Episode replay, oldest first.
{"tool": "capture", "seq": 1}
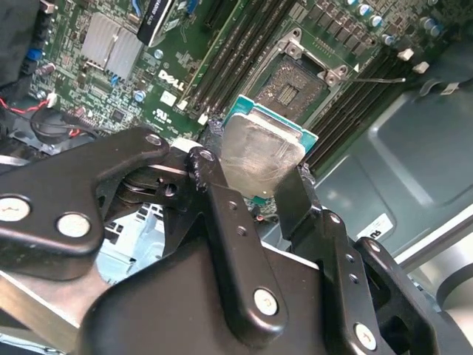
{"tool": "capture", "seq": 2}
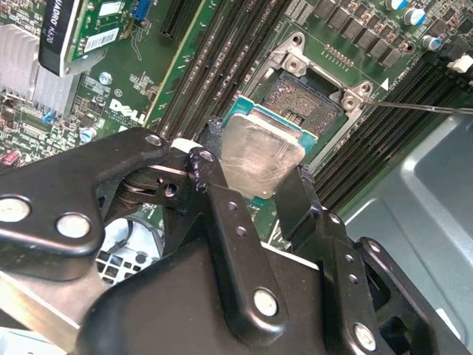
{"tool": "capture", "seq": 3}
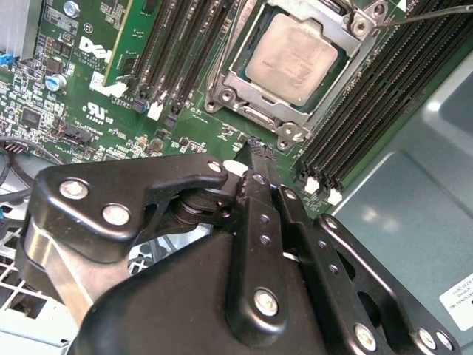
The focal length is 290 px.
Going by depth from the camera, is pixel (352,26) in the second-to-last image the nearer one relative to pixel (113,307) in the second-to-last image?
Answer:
No
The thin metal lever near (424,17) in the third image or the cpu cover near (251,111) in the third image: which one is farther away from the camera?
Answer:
cpu cover
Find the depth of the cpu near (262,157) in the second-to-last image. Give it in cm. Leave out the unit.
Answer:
14.5
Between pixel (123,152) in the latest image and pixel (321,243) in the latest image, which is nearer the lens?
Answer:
pixel (321,243) in the latest image
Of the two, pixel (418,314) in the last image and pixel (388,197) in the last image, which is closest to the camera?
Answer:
pixel (418,314) in the last image
